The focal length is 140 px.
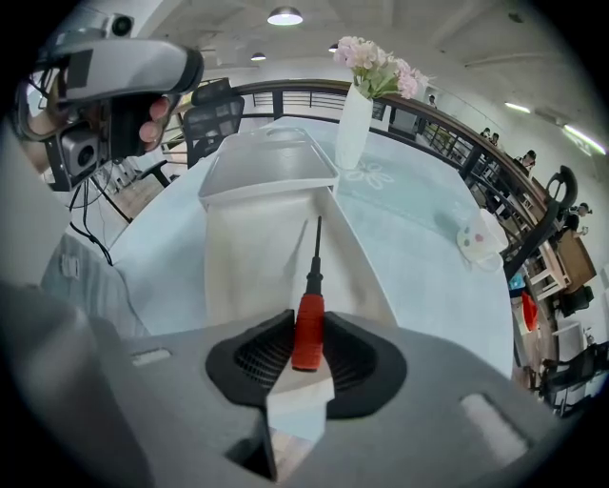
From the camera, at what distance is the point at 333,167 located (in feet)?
0.690

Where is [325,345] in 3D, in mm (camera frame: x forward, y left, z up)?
(95, -14, -80)

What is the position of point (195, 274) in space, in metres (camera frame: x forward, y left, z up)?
(0.190, 0.178, -0.053)

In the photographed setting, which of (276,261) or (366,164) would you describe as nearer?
(276,261)

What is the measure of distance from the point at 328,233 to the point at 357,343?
0.173 metres

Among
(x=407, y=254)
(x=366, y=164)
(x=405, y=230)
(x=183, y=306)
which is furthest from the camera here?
(x=366, y=164)

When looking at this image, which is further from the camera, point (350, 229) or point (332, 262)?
point (332, 262)

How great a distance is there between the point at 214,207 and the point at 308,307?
178mm

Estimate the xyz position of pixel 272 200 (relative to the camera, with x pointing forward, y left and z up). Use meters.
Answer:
(0.235, 0.060, 0.068)

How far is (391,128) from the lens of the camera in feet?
10.690

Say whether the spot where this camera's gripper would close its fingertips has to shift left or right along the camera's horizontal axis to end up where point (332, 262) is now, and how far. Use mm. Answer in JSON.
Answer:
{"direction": "right", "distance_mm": 42}

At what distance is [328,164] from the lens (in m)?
0.216

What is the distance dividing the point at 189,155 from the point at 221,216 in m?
1.197

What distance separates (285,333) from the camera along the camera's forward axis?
9.2cm

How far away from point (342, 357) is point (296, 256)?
5.70 inches

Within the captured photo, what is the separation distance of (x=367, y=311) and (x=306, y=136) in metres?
0.356

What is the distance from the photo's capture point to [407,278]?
204 mm

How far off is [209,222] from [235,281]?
0.085 metres

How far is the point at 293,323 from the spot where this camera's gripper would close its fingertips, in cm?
1.3

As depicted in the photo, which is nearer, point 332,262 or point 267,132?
point 332,262

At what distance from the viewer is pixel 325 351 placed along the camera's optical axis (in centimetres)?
9.4

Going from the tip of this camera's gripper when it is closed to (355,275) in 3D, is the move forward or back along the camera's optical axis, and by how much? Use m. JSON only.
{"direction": "forward", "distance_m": 0.081}

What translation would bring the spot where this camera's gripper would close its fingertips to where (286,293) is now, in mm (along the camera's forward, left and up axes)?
(73, 21, -15)

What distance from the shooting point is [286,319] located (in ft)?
0.308

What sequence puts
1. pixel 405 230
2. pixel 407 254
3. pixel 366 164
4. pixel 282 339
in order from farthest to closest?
pixel 366 164 → pixel 405 230 → pixel 407 254 → pixel 282 339

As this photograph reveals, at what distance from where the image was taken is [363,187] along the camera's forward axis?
1.079 ft

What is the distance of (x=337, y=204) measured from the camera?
0.185 metres
